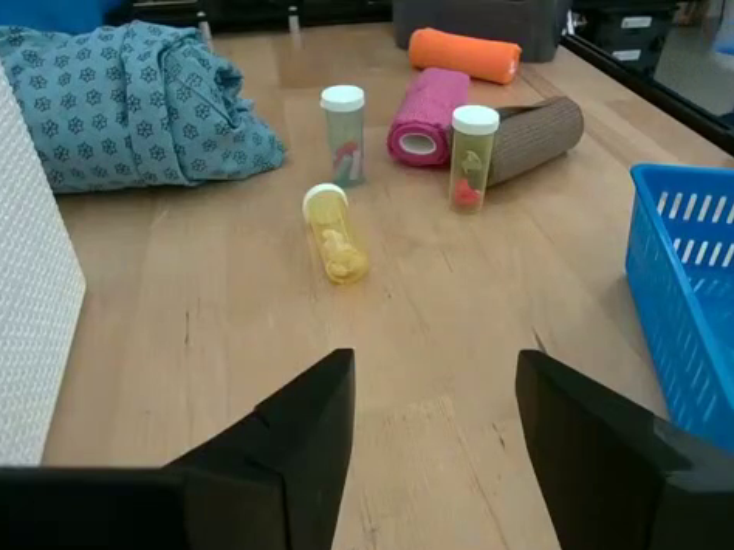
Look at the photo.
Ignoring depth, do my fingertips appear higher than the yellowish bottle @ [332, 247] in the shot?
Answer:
No.
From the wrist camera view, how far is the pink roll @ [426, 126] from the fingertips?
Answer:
roughly 28.7 cm
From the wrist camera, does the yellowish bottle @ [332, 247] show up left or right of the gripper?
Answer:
I'm going with left.
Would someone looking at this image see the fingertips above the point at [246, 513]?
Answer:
Yes.
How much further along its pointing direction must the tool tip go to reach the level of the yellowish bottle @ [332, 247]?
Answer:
Roughly 20.4 cm.
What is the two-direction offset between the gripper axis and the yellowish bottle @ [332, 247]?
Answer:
It's 4.4 cm left and 3.0 cm down.
